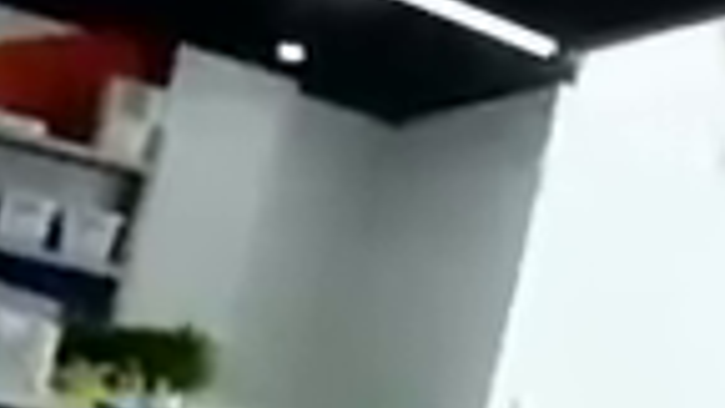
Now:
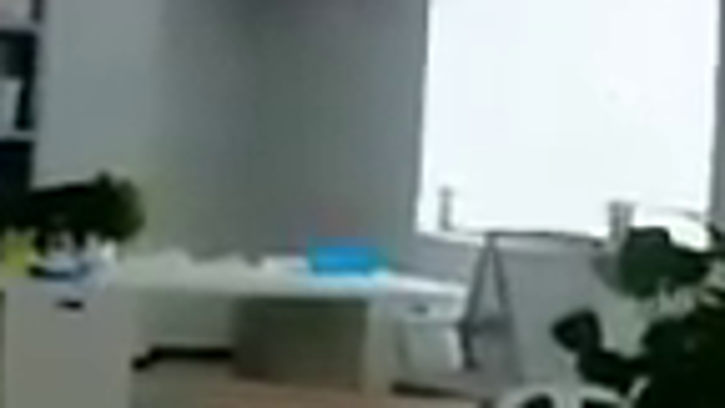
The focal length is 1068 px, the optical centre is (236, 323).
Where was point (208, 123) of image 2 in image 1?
[296, 293]
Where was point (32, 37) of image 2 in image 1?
[140, 177]
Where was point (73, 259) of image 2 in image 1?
[139, 402]
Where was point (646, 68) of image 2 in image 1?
out of view
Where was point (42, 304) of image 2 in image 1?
out of view
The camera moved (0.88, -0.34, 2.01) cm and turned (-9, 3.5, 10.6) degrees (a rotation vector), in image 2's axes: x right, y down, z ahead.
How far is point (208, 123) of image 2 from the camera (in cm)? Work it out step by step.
Match in image 1: (296, 293)
Lens distortion: small
Corrected for the turn = (296, 293) rotated by (9, -3.5, -10.6) degrees = (209, 119)
Shift in y = 119 - 123 = -4 px, too small to triangulate
Estimated depth ~ 700.6 cm
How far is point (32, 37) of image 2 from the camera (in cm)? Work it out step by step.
Match in image 1: (140, 177)
Lens distortion: too large to triangulate
Estimated depth ~ 653.5 cm
